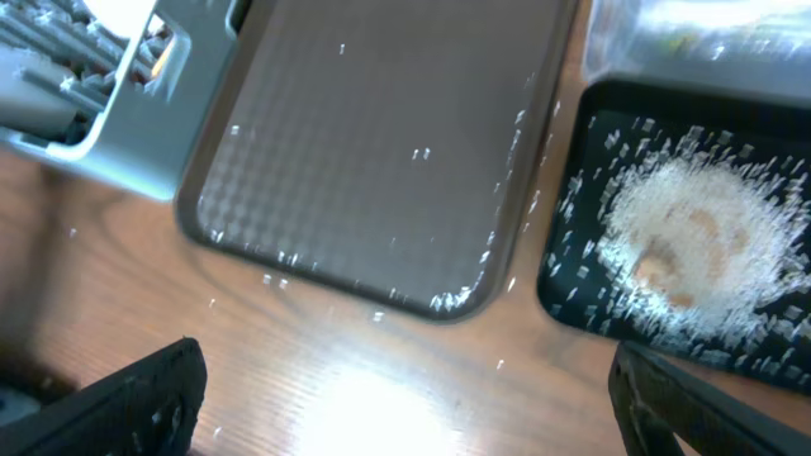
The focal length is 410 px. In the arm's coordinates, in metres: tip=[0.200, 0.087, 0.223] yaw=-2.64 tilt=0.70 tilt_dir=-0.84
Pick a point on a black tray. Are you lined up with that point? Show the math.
Black tray: pixel (572, 274)
Spot straight below the gripper: (459, 346)
Error right in the image: about 0.085 m
Error up in the image: about 0.053 m
Image right, in the arm's axes = (cos(yaw), sin(yaw)) = (cos(-2.64), sin(-2.64)) = (-0.877, -0.481)
Image up, in the arm's axes = (-sin(yaw), cos(yaw)) = (0.481, -0.877)
Move = error right * image right + error up * image up = 0.085 * (-0.877, -0.481) + 0.053 * (0.481, -0.877) = (-0.049, -0.087) m
Target = tip + move = (0.200, 0.087) + (-0.049, -0.087) = (0.151, 0.000) m
Distance to move = sqrt((-0.049)^2 + (-0.087)^2) = 0.100 m
Lined up (within 0.02 m)? 0.100 >= 0.02, so no
